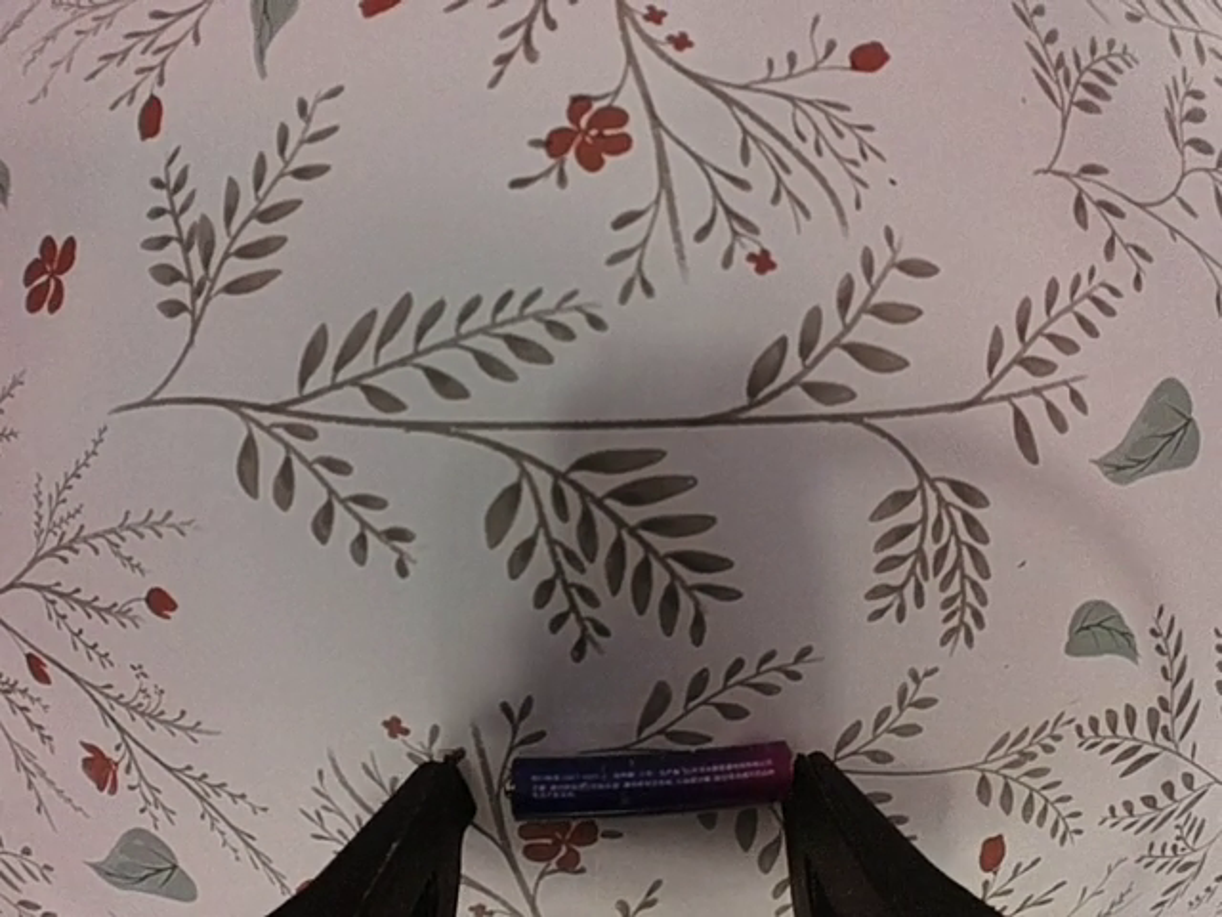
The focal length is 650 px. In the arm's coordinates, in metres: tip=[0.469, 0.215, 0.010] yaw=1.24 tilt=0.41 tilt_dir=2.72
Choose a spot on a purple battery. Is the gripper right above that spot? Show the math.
Purple battery: at (745, 774)
Going straight down, the gripper lands at: (621, 792)
Error right in the image ≈ 0.019 m
Error up in the image ≈ 0.003 m
Image right, in the arm's axes = (cos(yaw), sin(yaw)) = (cos(1.24), sin(1.24)) = (0.325, 0.946)
Image up, in the arm's axes = (-sin(yaw), cos(yaw)) = (-0.946, 0.325)
Move = error right × image right + error up × image up = 0.019 × (0.325, 0.946) + 0.003 × (-0.946, 0.325) = (0.003, 0.019) m
Goal = tip + move = (0.469, 0.215) + (0.003, 0.019) = (0.472, 0.234) m
Distance to move = √(0.003² + 0.019²) = 0.019 m
Lined up (within 0.02 m)? 0.019 < 0.02, so yes
